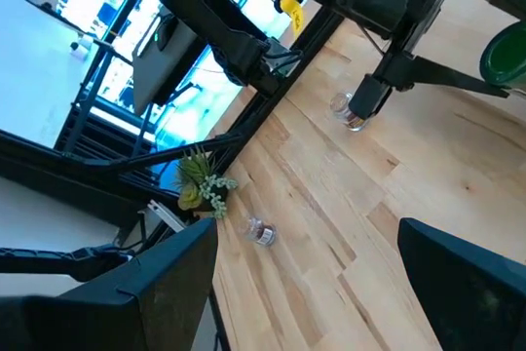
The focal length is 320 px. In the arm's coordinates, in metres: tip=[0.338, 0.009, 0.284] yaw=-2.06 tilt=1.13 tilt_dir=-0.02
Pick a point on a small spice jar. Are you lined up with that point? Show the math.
Small spice jar: pixel (261, 232)
Where the gripper would land if lowered straight down: (513, 324)
Error right in the picture ≈ -0.305 m
Error up in the picture ≈ 0.169 m
Picture right, in the arm's axes = (cos(yaw), sin(yaw)) = (cos(-2.06), sin(-2.06)) = (-0.470, -0.883)
Picture up, in the arm's axes = (-sin(yaw), cos(yaw)) = (0.883, -0.470)
Move = error right * picture right + error up * picture up = -0.305 * (-0.470, -0.883) + 0.169 * (0.883, -0.470) = (0.293, 0.190) m
Target = tip + move = (0.338, 0.009) + (0.293, 0.190) = (0.631, 0.199) m
Length of the move = sqrt(0.293^2 + 0.190^2) = 0.349 m
Lined up (within 0.02 m)? 0.349 >= 0.02, so no
